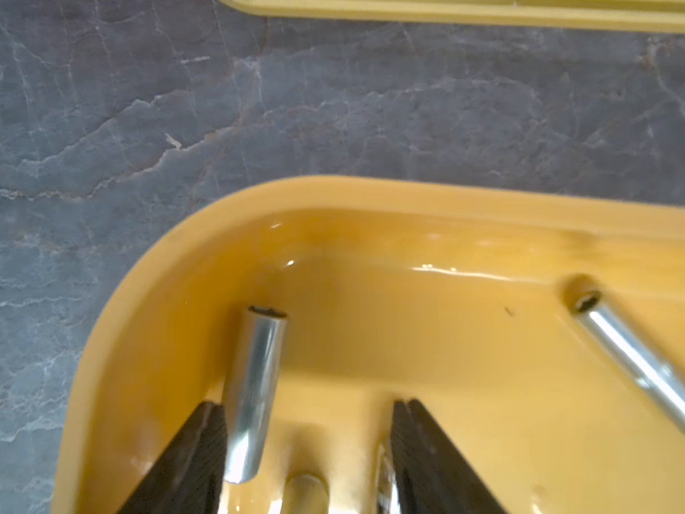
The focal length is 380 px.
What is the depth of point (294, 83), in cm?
14.2
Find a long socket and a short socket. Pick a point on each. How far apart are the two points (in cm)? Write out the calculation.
Long socket: at (254, 399), depth ~ 11.8 cm
Short socket: at (303, 500), depth ~ 11.8 cm
Difference across the image ~ 3.3 cm
Depth difference = 11.8 - 11.8 = 0.0 cm
Distance = sqrt(difference across the image**2 + depth difference**2) = sqrt(3.3**2 + 0.0**2) = 3.3 cm
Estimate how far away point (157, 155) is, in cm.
14.4
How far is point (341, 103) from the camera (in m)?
0.141
